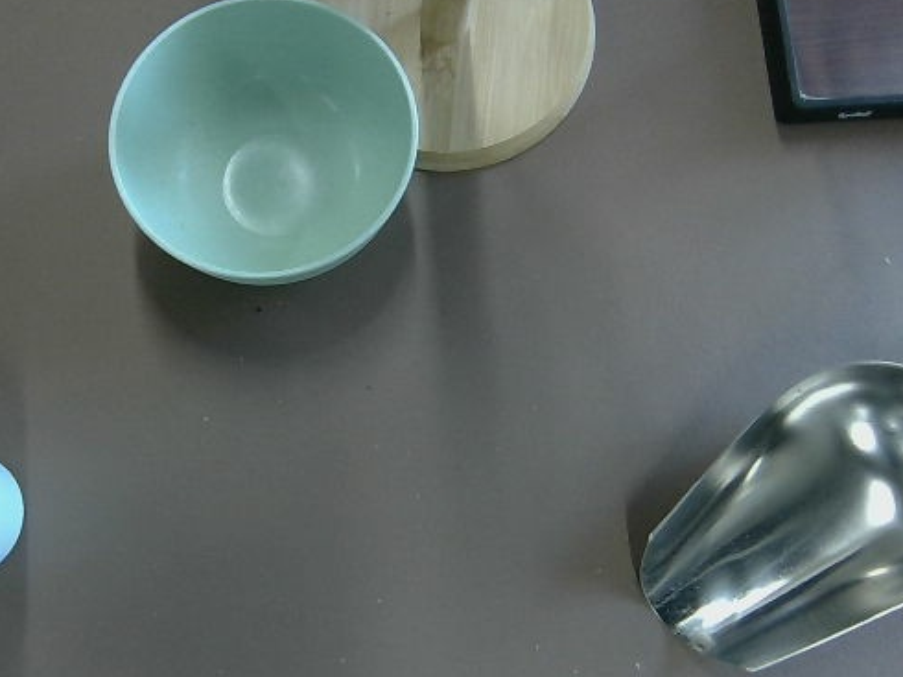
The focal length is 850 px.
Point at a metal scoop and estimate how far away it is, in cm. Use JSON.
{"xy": [800, 517], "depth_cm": 36.2}
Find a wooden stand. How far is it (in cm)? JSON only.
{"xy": [494, 23], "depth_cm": 42.8}
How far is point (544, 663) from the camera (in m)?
0.375
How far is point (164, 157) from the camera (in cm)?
40.0
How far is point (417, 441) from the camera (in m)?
0.397
